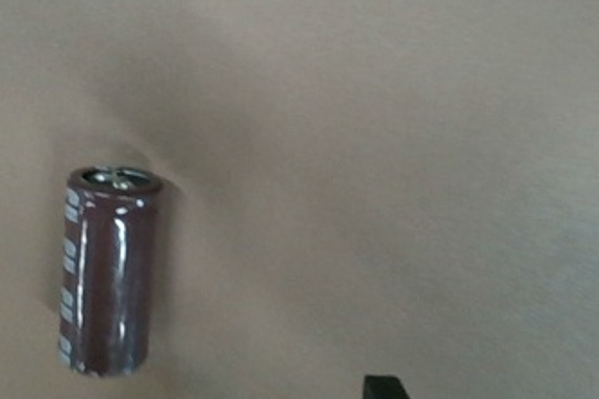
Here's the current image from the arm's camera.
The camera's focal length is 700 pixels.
- What is the depth value of the dark cylindrical electrolytic capacitor? Measure in mm.
- 210 mm.
- For a two-finger grasp, how wide is the dark cylindrical electrolytic capacitor? Measure in mm.
- 28 mm.
- What does the dark cylindrical electrolytic capacitor measure lengthwise? Measure in mm.
- 66 mm.
